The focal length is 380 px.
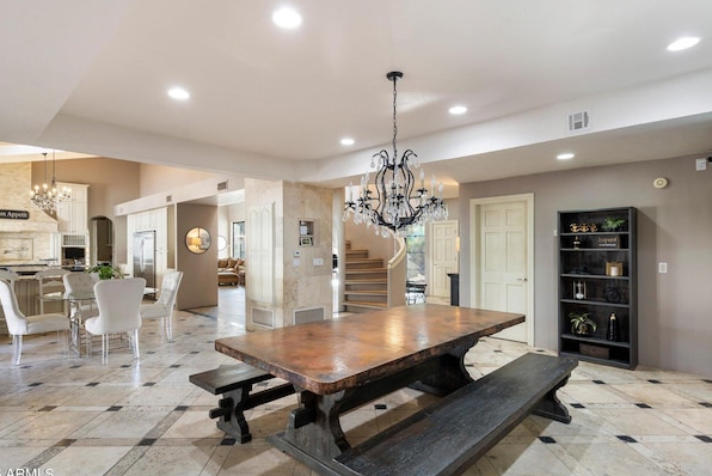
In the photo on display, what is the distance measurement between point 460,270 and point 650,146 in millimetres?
2806

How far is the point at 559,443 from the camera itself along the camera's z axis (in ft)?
8.78

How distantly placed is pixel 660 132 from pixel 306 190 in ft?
14.0

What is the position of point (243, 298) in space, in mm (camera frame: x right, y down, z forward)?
(-3053, 1634, 10263)

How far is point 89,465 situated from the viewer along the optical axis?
7.60 feet

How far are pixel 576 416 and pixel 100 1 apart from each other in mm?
4025

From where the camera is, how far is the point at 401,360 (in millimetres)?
2174

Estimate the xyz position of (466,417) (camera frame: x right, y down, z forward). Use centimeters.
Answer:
(62, 101, 215)

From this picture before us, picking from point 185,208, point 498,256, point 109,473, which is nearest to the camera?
point 109,473

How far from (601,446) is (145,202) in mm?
9899

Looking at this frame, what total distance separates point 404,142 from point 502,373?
2.82 m

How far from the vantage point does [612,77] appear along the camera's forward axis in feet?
9.50

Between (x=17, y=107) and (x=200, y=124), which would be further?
(x=200, y=124)

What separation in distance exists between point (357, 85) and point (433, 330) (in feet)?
6.53

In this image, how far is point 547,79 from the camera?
2943mm

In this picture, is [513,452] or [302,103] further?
[302,103]

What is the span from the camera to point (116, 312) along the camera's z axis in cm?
435

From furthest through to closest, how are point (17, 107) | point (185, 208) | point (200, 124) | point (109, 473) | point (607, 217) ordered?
1. point (185, 208)
2. point (607, 217)
3. point (200, 124)
4. point (17, 107)
5. point (109, 473)

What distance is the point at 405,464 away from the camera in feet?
5.50

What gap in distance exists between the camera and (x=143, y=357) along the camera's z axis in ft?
15.3

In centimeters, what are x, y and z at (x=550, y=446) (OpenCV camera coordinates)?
(133, 143, 263)

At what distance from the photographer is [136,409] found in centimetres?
313

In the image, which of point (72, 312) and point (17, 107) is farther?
point (72, 312)
